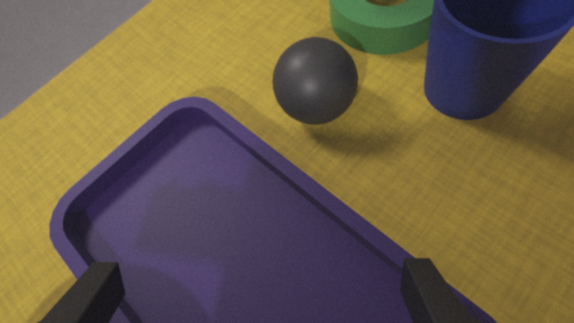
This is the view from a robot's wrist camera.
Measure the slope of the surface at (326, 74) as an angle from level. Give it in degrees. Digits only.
36

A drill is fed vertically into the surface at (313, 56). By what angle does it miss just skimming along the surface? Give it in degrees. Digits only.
82

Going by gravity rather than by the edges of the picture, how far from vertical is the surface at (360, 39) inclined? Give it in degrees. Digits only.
0

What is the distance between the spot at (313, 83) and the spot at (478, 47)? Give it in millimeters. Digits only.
61

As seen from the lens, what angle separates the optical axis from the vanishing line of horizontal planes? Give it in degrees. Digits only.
62

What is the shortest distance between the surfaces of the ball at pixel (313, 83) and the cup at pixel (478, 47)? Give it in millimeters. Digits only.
31

